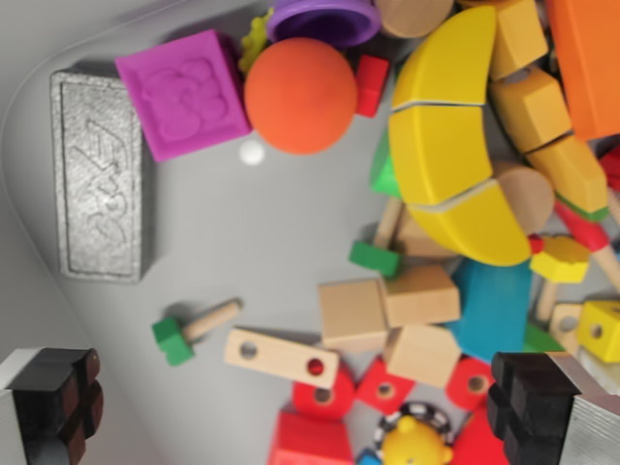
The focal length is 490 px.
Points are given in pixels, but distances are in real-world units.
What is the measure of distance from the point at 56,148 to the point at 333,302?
0.193 metres

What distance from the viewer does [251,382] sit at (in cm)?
36.6

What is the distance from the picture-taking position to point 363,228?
0.331 m

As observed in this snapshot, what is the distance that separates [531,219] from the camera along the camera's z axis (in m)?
0.286

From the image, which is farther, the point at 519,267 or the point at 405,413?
the point at 405,413

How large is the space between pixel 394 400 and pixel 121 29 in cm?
30.5

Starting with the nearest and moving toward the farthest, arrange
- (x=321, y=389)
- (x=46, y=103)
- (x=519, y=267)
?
1. (x=46, y=103)
2. (x=519, y=267)
3. (x=321, y=389)

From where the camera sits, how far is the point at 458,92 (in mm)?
246

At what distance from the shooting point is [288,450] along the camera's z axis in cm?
33.6

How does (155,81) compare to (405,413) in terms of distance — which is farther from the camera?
(405,413)

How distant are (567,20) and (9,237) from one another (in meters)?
0.333

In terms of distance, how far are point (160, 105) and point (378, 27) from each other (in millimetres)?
117

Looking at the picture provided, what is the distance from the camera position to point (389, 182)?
0.938 feet

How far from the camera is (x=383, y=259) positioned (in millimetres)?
307

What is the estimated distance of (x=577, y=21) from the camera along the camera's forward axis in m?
0.248

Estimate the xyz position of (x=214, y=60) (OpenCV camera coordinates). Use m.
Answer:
(-0.051, -0.086, 0.245)

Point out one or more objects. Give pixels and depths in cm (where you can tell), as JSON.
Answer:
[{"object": "magenta cube", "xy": [184, 93], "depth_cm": 24.8}, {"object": "green-headed wooden peg", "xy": [194, 331], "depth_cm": 33.2}, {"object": "orange ball", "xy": [300, 95], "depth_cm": 23.7}, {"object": "grey bin", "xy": [241, 253], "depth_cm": 33.2}, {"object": "purple ring", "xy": [324, 20]}, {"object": "grey embossed block", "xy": [101, 179], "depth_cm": 28.5}]

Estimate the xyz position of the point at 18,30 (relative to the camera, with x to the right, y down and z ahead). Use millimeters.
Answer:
(-146, -100, 241)
